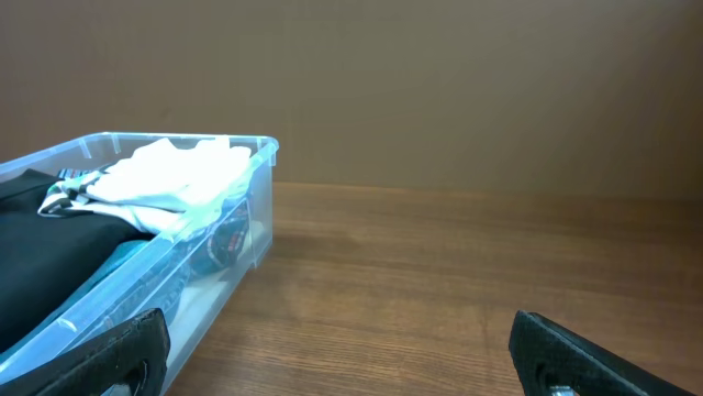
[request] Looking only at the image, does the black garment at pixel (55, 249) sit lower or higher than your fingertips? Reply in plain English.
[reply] The black garment at pixel (55, 249) is higher in the image.
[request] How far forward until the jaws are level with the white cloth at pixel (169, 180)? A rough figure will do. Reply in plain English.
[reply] In the pointing direction, the distance still to close between the jaws and the white cloth at pixel (169, 180) is 22 cm.
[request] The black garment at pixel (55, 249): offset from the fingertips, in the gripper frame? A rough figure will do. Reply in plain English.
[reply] In the end effector's frame, the offset from the fingertips to the black garment at pixel (55, 249) is 22 cm to the left, 7 cm down and 15 cm forward.
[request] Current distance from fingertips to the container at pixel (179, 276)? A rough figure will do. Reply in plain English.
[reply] The gap between the jaw tips and the container at pixel (179, 276) is about 23 cm.
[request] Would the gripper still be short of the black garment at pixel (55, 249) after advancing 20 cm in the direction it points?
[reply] No.
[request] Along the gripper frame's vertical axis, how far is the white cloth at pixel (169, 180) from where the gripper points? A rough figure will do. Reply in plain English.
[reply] The up/down offset of the white cloth at pixel (169, 180) from the tool axis, in the end effector's frame, is 5 cm down.
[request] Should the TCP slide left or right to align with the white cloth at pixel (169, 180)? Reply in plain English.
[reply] In the photo, the white cloth at pixel (169, 180) is found to the left of the gripper.
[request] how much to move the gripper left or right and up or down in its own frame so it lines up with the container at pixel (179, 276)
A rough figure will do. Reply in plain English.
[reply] To center the container at pixel (179, 276) on the tool axis, the gripper moves 13 cm to the left and 10 cm down.
